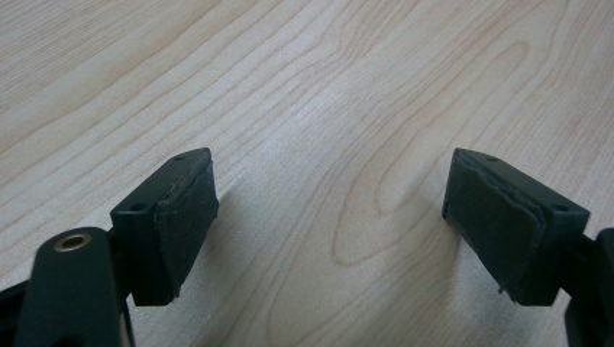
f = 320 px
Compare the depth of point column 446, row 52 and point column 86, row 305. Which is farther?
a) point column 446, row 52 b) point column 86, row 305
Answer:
a
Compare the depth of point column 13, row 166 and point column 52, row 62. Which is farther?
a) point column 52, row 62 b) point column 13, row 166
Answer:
a
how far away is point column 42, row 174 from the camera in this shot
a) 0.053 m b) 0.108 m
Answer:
b
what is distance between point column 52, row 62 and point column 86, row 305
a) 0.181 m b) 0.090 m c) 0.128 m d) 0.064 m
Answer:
c
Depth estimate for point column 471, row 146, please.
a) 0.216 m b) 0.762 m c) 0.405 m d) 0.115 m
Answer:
d
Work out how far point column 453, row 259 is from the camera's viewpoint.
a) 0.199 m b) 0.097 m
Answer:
b
